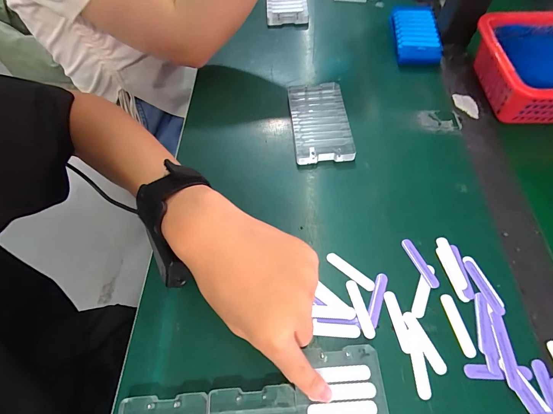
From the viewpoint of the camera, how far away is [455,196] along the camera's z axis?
0.324 metres

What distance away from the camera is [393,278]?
286mm

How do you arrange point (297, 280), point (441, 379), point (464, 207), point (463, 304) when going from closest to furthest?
point (297, 280), point (441, 379), point (463, 304), point (464, 207)

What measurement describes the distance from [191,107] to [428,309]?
14.45 inches

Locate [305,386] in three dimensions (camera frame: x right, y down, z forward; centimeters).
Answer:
(2.1, 13.1, 22.2)

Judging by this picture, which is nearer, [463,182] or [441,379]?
[441,379]

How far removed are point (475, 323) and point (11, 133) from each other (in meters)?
0.412

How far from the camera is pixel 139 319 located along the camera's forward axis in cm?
27.4

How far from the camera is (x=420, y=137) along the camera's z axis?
36.4 cm

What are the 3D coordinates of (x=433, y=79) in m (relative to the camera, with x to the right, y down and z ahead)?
(0.213, -0.173, 0.413)

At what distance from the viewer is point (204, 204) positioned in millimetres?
224

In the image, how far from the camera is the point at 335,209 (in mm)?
329

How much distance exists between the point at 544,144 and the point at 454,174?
13.2cm

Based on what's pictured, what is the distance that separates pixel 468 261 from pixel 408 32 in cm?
34.5

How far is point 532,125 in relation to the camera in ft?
1.228

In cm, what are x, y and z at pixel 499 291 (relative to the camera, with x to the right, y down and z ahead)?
(20.2, 7.7, 27.5)

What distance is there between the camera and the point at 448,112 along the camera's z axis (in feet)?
1.258

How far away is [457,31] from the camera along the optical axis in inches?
16.65

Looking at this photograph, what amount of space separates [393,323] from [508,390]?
94mm

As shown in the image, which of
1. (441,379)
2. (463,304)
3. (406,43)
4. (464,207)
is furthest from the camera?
(406,43)

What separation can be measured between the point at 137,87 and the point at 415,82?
0.444m

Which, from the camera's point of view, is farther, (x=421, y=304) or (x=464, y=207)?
(x=464, y=207)

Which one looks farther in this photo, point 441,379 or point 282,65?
point 282,65
